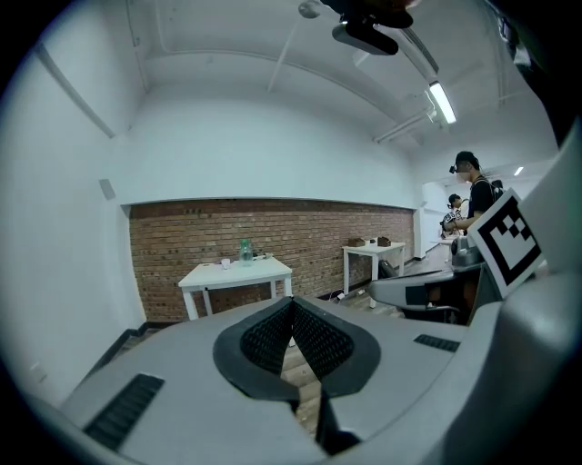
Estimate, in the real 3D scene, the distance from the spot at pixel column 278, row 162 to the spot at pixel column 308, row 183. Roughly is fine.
About 0.4 m.
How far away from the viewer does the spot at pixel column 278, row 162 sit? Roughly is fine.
About 1.5 m.
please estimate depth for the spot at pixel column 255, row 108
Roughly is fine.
About 1.4 m.
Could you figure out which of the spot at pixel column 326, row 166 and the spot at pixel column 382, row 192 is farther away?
The spot at pixel column 382, row 192.
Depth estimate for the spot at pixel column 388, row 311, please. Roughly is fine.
About 1.3 m.
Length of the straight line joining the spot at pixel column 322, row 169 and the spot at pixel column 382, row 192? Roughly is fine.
About 1.4 m.
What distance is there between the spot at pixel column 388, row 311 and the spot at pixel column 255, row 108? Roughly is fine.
About 3.0 m.
